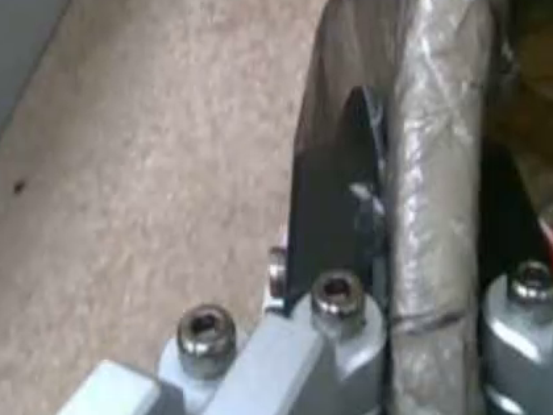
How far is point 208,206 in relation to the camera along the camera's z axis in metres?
0.470

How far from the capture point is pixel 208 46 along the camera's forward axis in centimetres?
53.8

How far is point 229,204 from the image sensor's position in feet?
1.536

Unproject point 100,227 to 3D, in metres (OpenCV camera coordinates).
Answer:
(-0.125, 0.010, 0.473)

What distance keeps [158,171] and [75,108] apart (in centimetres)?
9.1

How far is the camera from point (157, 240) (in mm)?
463

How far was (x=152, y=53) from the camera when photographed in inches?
21.34

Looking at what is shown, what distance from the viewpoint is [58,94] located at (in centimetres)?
53.2

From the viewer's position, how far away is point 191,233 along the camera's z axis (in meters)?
0.462

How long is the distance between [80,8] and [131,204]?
0.175 metres

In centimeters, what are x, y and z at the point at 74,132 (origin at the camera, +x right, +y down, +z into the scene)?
(-15.8, -4.5, 51.4)

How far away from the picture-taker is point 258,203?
467mm

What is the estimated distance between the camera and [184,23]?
1.816ft

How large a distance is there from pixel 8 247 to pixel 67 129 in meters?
0.084

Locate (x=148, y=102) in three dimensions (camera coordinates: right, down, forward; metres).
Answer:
(-0.101, -0.064, 0.519)
